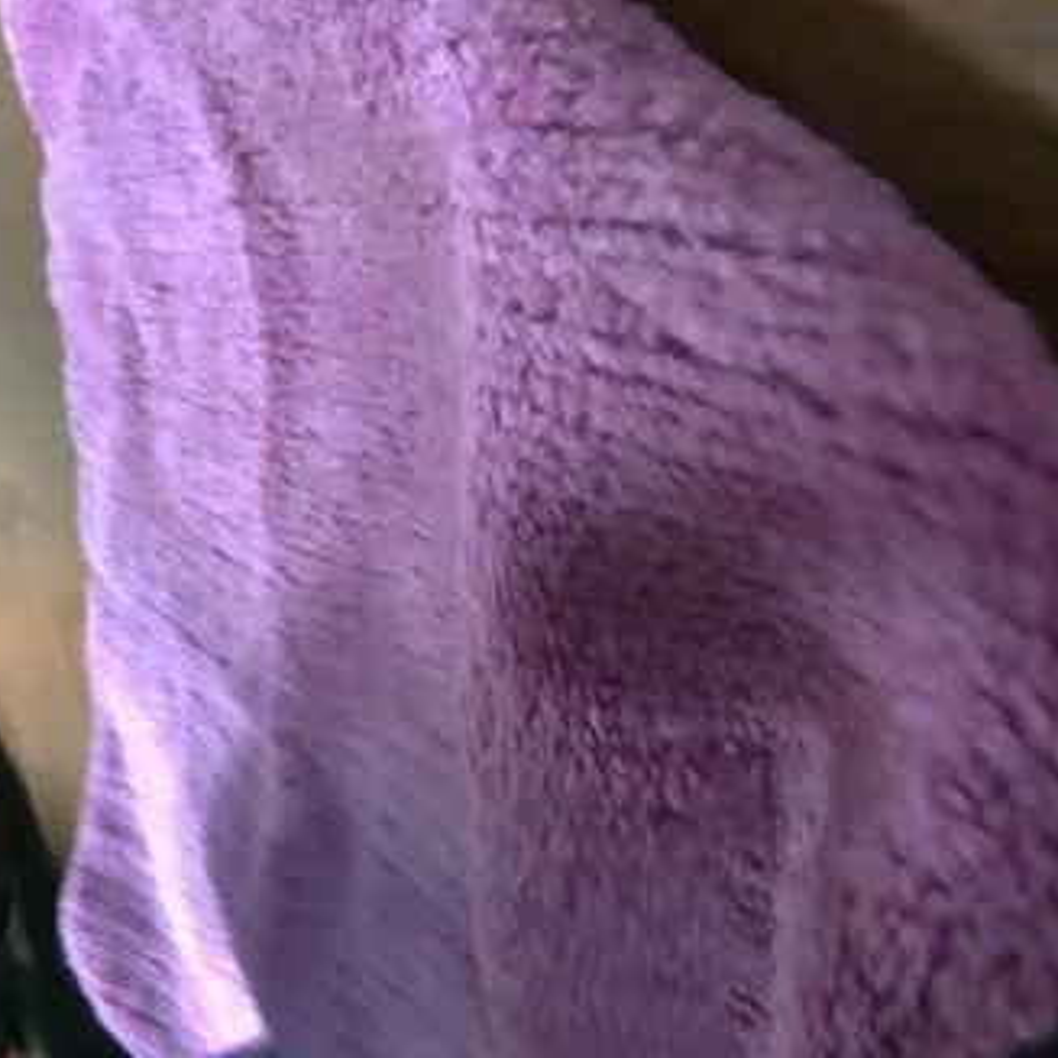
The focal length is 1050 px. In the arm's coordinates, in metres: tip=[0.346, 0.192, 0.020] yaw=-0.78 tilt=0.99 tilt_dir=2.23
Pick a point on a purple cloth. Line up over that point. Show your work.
Purple cloth: pixel (690, 723)
Where the gripper would land: (603, 769)
Error right in the image ≈ 0.008 m
Error up in the image ≈ 0.009 m
Image right, in the arm's axes = (cos(yaw), sin(yaw)) = (cos(-0.78), sin(-0.78)) = (0.711, -0.703)
Image up, in the arm's axes = (-sin(yaw), cos(yaw)) = (0.703, 0.711)
Move = error right · image right + error up · image up = 0.008 · (0.711, -0.703) + 0.009 · (0.703, 0.711) = (0.012, 0.001) m
Goal = tip + move = (0.346, 0.192) + (0.012, 0.001) = (0.358, 0.193) m
Distance to move = √(0.012² + 0.001²) = 0.012 m
Lined up to begin with (within 0.02 m)? 0.012 < 0.02, so yes
